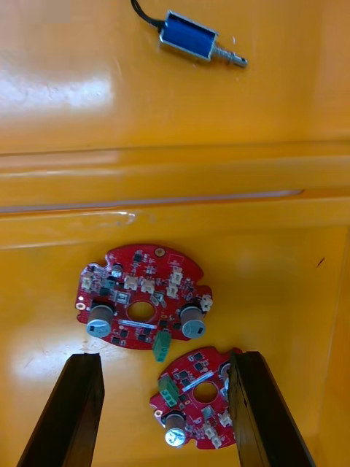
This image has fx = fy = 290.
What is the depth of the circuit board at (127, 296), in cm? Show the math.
Physical span ≈ 9.4 cm
Endpoints: (76, 296), (211, 296)
Span in pixels = 211 - 76 = 135 px
Distance = focal length × physical span / span in pixels = 290 × 9.4 / 135 = 20.2 cm
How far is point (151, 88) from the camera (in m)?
0.17
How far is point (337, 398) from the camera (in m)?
0.23
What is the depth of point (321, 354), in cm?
23.8
